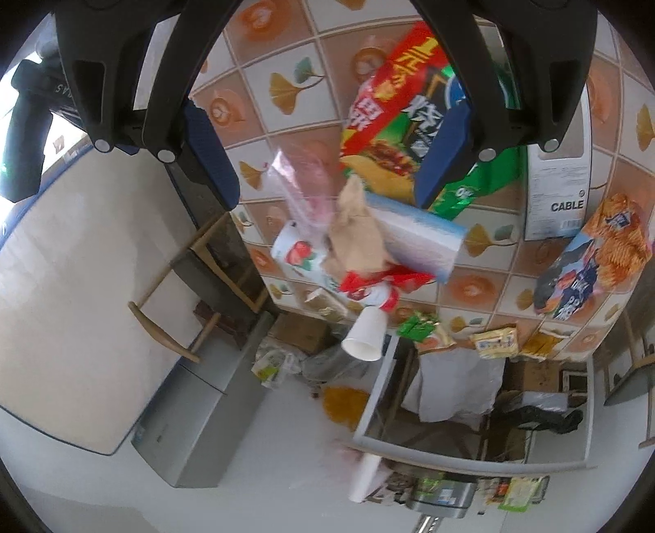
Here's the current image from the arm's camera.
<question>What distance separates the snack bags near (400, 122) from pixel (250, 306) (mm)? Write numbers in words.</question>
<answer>nine hundred thirty-four millimetres</answer>
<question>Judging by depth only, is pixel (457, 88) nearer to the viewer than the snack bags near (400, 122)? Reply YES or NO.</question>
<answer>YES</answer>
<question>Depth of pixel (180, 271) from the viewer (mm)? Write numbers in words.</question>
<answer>one thousand four millimetres</answer>
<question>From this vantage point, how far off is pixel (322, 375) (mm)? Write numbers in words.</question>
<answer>one thousand four hundred sixteen millimetres</answer>
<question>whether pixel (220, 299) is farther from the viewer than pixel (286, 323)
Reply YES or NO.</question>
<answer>NO</answer>
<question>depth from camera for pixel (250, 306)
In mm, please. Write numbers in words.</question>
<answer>nine hundred eighty-seven millimetres</answer>
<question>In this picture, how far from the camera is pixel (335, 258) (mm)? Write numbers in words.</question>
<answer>three hundred twenty-four millimetres</answer>
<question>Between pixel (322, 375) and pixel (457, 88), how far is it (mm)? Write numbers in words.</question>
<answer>one thousand four hundred ninety-six millimetres</answer>
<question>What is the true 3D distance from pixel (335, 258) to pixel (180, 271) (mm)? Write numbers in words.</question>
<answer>nine hundred fifty-five millimetres</answer>
